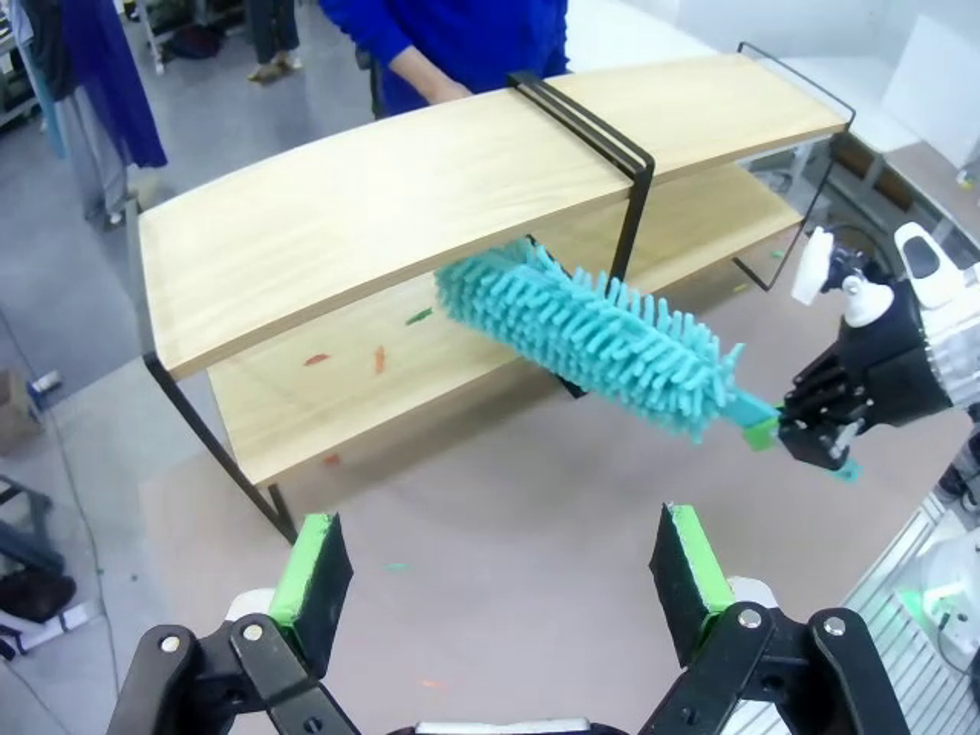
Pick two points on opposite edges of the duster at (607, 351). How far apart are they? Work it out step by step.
Real span ≈ 9.3 cm
Edge pixels: (590, 391), (635, 290)
Span in the image = √((635 − 590)² + (391 − 290)²) = 111 px
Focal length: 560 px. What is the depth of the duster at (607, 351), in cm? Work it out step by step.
Distance from the camera = focal length × real span ÷ span in the image = 560 × 9.3 ÷ 111 = 46.9 cm
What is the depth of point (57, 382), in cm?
165.4
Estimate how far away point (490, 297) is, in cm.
46.1
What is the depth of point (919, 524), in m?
0.757
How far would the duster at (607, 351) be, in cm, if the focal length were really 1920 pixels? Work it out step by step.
Distance from the camera = focal length × real span ÷ span in the image = 1920 × 9.3 ÷ 111 = 160.9 cm
